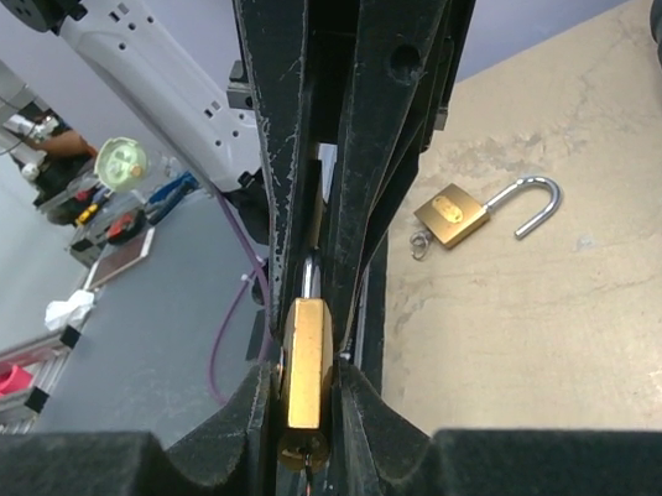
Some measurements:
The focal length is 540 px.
Checking the spot at column 144, row 151 against the key at column 303, row 453, the one with less depth is the key at column 303, row 453.
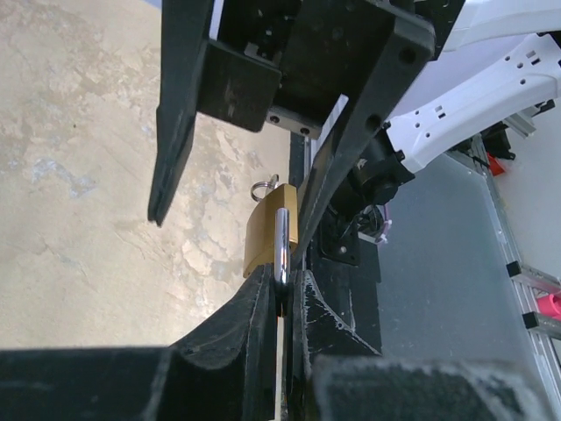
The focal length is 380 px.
Checking the shackle at column 280, row 250 against the spot at column 316, row 47, the one with less depth is the shackle at column 280, row 250.
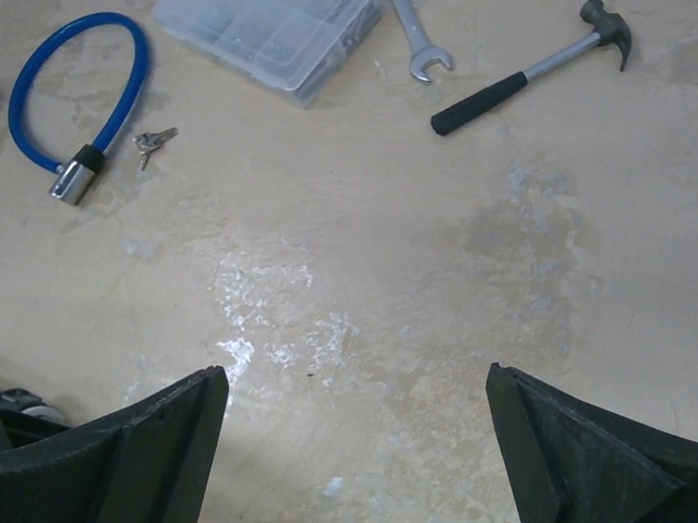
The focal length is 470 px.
Checking the spot at column 664, row 453 against the spot at column 357, row 491, the one with less depth is the spot at column 664, row 453.
